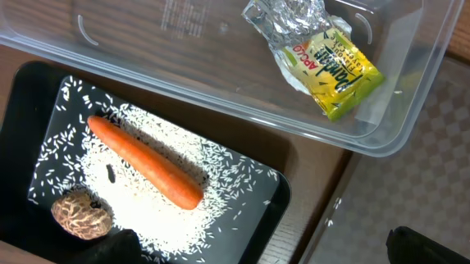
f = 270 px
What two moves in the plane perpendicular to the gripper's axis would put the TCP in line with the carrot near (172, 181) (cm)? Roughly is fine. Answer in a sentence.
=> It's 9 cm left and 7 cm down.
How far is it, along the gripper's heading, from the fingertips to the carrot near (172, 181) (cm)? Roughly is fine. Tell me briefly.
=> 15 cm.
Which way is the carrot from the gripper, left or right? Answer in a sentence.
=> I'm going with left.
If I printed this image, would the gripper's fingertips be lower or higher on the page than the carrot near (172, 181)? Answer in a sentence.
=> The gripper's fingertips are lower in the image.
